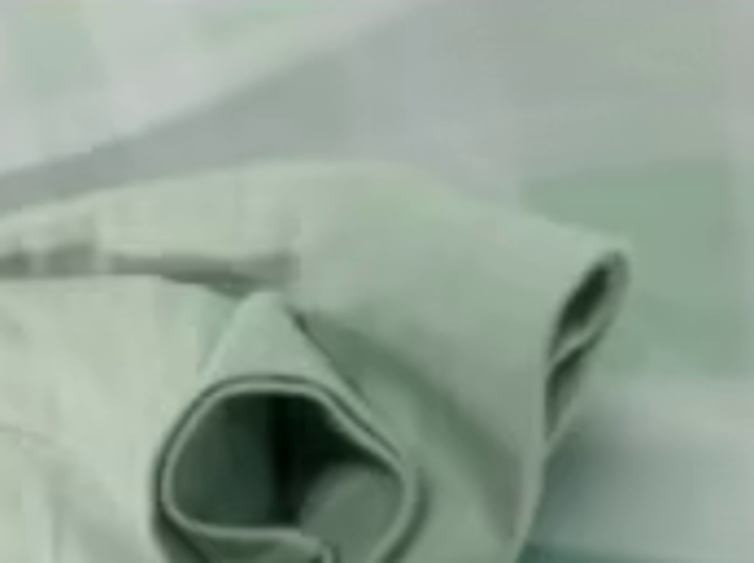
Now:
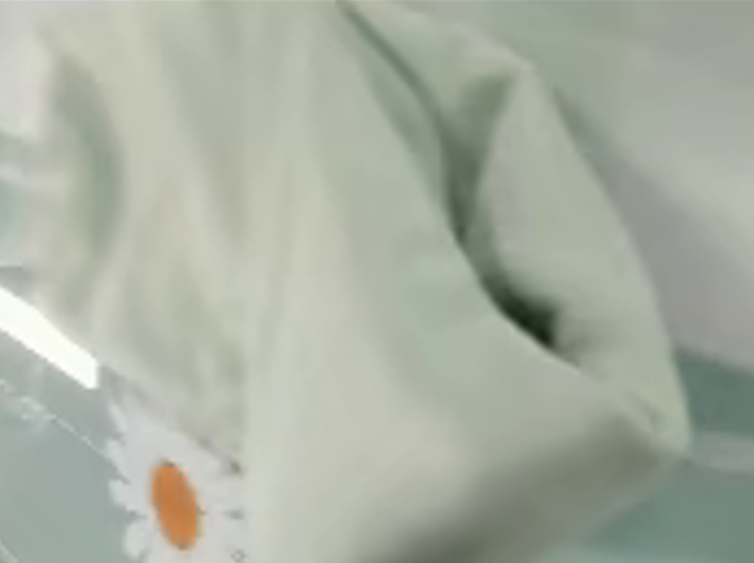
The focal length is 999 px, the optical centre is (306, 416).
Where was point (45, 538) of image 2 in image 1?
out of view
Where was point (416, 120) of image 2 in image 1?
out of view
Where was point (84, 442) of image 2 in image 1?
out of view
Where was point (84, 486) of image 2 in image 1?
out of view
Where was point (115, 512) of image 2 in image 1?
out of view
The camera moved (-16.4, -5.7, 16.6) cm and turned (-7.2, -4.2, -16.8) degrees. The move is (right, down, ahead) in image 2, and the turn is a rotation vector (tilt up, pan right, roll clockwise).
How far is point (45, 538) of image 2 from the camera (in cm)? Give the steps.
Same point in image 1: out of view, so can't triangulate
Estimated depth ~ 58.2 cm
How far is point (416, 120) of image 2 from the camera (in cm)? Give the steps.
Same point in image 1: out of view, so can't triangulate
Estimated depth ~ 24.9 cm
